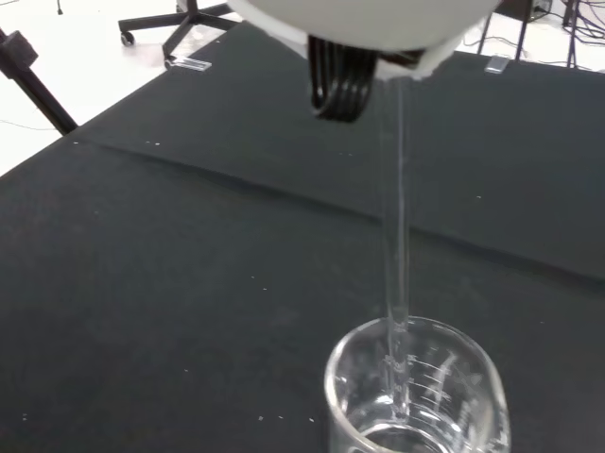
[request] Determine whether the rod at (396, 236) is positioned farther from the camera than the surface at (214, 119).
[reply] no
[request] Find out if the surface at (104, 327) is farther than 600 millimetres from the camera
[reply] no
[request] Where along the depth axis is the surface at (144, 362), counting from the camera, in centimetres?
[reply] Close to 35.9 centimetres.
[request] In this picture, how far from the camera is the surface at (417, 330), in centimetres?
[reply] Estimated at 25.2 centimetres.
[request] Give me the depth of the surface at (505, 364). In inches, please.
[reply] Close to 13.7 inches.
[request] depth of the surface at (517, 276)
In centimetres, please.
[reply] Roughly 40.3 centimetres.
